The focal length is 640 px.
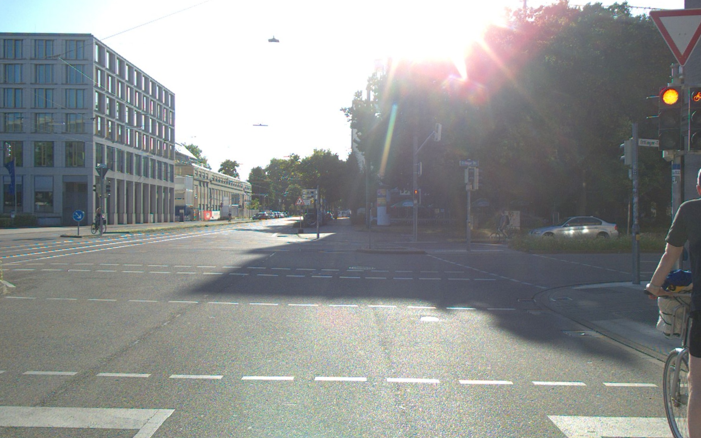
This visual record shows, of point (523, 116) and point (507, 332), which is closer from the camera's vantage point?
point (507, 332)

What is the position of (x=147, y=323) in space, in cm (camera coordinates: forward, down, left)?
(911, 139, 284)

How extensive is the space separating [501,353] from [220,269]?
37.4 feet

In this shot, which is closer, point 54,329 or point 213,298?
point 54,329

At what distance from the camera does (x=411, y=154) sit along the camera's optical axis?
4543 cm

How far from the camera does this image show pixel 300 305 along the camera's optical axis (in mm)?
11180

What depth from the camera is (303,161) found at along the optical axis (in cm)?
7777

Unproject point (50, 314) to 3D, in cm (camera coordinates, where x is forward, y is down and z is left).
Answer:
(971, 136, 447)

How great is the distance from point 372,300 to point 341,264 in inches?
312

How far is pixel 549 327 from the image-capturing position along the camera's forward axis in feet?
31.0

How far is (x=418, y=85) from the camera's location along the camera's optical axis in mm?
45281

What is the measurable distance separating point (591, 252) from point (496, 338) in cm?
1692

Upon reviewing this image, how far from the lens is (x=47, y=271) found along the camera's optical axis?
16.2 m

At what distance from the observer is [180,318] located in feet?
31.4

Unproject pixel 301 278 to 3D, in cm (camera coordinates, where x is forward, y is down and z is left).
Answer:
(1581, 138, 121)

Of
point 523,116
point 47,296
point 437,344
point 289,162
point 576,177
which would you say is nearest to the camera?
point 437,344

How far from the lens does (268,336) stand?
27.5 feet

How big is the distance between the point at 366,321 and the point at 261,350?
2569 millimetres

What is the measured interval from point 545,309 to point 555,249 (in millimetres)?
13578

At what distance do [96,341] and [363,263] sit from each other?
12813 millimetres

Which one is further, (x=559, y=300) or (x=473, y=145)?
(x=473, y=145)

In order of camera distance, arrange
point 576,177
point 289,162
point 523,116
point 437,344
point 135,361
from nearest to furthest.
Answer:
point 135,361 < point 437,344 < point 523,116 < point 576,177 < point 289,162

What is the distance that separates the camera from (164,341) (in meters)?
7.95
